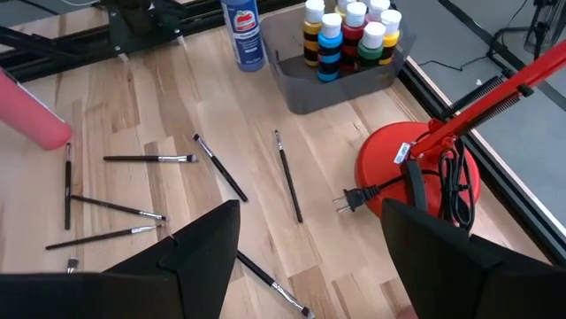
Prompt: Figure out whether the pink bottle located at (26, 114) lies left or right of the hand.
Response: Left

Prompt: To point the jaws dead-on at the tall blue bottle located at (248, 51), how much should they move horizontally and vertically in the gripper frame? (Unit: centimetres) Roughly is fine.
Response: Left 7 cm / up 6 cm

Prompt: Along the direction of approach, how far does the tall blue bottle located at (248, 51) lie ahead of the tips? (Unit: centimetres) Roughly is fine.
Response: 38 cm

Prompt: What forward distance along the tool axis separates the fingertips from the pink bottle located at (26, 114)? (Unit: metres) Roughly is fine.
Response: 0.27 m

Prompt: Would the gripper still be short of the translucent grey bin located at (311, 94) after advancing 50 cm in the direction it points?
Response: No

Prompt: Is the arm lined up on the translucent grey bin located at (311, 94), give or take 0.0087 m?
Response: No

